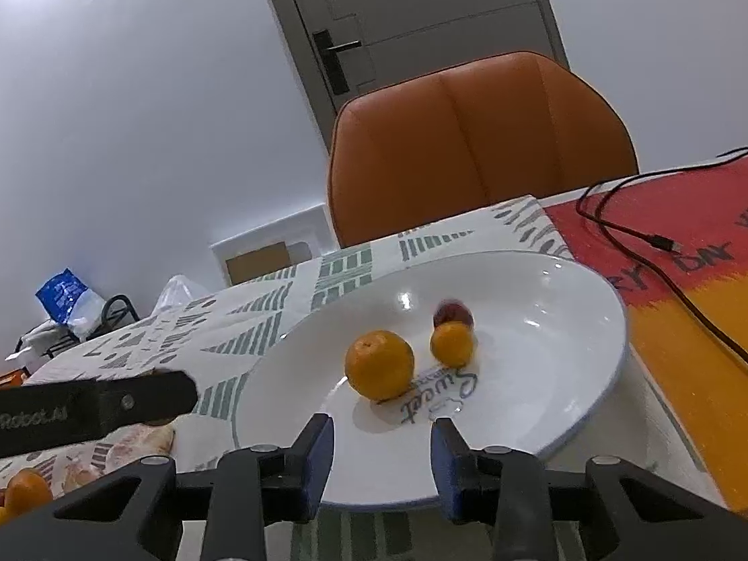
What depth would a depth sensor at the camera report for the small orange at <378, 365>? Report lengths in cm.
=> 26.5 centimetres
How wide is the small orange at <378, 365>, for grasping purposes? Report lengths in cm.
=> 3.8 centimetres
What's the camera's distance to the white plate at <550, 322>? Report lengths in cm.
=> 26.5 centimetres
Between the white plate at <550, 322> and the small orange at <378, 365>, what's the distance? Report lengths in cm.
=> 9.7 centimetres
